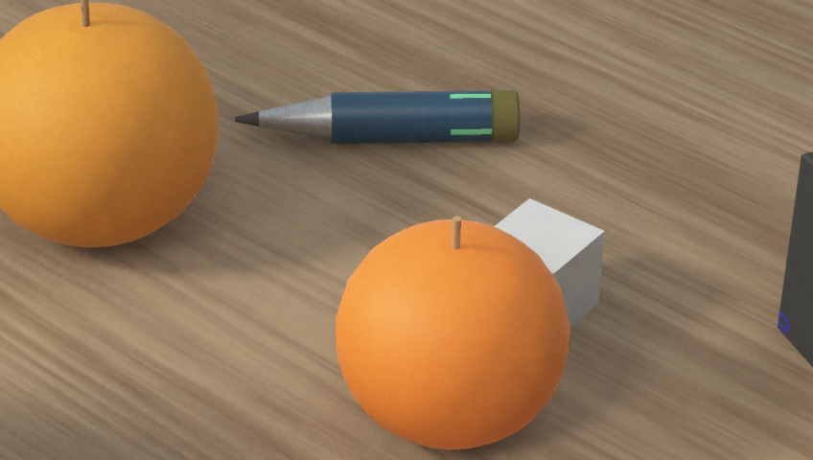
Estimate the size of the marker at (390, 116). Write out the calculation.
True size ≈ 10.0 cm
Edges: (235, 119), (519, 115)
Apparent size = √((519 - 235)² + (119 - 115)²) = 284 px
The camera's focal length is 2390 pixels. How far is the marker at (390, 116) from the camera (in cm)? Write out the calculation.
Distance = focal length · true size / apparent size = 2390 · 10.0 / 284 = 84.2 cm
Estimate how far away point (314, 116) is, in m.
0.84
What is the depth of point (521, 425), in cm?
70.4
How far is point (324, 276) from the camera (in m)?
0.79
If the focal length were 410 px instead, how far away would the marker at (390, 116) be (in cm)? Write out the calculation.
Distance = focal length · true size / apparent size = 410 · 10.0 / 284 = 14.4 cm
